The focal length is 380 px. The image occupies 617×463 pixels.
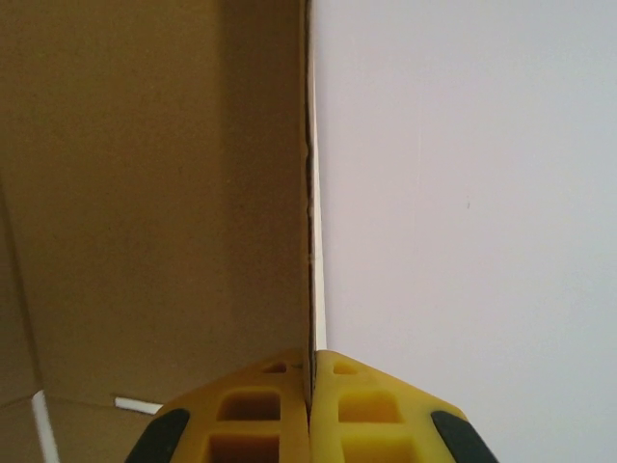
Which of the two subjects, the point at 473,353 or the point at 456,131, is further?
the point at 473,353

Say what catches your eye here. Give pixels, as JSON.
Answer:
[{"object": "upright brown panel", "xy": [154, 193]}]

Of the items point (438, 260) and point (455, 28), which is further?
point (438, 260)

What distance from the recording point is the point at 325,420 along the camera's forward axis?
62mm

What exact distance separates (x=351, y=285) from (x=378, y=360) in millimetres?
116

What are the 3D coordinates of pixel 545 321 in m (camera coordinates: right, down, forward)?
(0.266, 0.103, 0.423)

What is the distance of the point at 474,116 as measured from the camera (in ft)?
1.292

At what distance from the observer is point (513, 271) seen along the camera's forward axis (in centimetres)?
42.0

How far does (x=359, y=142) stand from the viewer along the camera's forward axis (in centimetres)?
44.7

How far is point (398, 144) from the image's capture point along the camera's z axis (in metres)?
0.431

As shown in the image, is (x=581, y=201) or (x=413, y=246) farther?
(x=413, y=246)

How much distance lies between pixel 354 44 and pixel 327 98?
0.214 ft

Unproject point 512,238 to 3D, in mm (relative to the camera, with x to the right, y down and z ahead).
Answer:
(221, 9, 411)

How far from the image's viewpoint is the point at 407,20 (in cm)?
39.3

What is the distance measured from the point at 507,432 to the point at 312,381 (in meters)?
0.535

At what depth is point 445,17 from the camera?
0.381 m

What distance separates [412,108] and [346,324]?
0.957 feet

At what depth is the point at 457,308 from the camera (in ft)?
1.495
